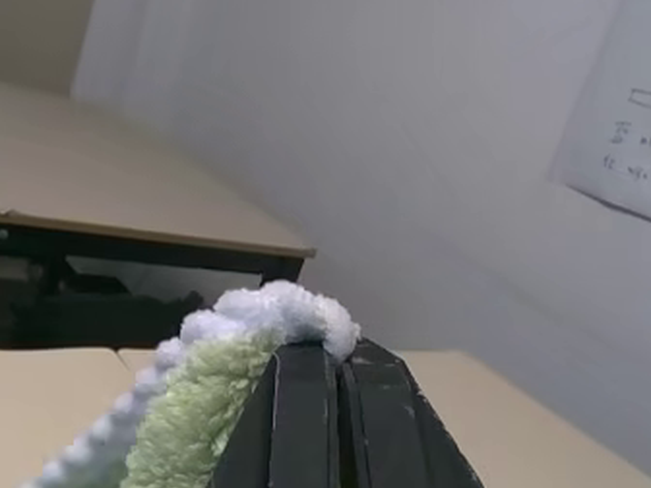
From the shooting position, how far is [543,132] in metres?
1.465

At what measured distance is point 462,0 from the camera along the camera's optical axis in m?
1.616

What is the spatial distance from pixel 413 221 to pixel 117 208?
68.3 centimetres

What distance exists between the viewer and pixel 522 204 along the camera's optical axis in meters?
1.483

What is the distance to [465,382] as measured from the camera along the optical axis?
1065 millimetres

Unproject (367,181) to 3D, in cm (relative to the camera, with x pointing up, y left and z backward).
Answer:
(13.8, -9.2, -175.7)

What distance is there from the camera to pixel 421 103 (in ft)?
5.473

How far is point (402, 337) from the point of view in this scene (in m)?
1.654

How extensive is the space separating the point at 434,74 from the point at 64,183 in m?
0.813

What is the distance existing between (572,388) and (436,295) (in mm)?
335

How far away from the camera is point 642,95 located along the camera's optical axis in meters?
1.347

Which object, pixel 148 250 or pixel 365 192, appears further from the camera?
pixel 365 192

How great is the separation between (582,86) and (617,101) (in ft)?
0.243

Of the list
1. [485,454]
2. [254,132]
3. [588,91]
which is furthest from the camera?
[254,132]

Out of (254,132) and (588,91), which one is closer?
(588,91)

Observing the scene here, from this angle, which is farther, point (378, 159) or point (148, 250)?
point (378, 159)

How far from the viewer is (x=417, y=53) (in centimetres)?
168.3

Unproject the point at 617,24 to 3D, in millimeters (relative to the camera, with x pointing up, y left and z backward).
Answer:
(377, -501, -1390)

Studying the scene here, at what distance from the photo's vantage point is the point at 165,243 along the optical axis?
1189 mm

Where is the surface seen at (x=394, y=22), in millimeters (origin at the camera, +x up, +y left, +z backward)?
(485, -149, -1733)

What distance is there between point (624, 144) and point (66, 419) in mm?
1075

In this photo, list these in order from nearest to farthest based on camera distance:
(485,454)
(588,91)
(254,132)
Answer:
1. (485,454)
2. (588,91)
3. (254,132)

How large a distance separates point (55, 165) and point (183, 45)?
1039 mm
